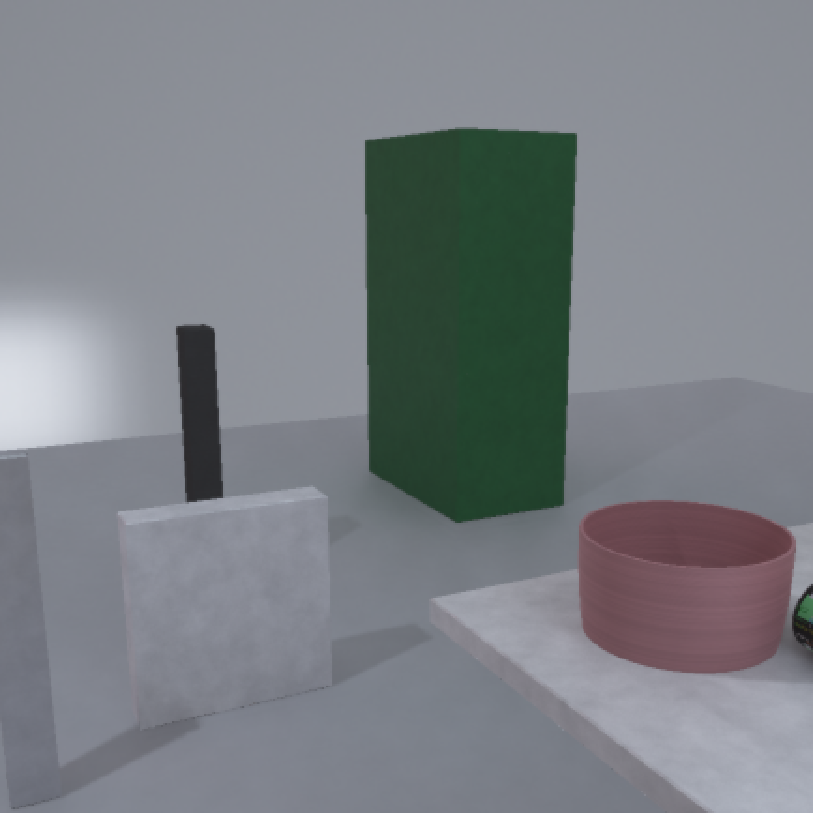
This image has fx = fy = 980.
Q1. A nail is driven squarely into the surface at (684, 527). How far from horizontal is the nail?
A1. around 1°

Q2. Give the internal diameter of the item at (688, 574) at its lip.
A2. around 0.203 m

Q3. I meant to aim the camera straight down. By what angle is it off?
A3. around 78°

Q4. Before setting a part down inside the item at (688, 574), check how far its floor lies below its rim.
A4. around 0.101 m

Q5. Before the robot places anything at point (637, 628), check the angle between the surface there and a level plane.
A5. around 85°

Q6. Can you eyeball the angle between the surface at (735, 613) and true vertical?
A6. around 3°

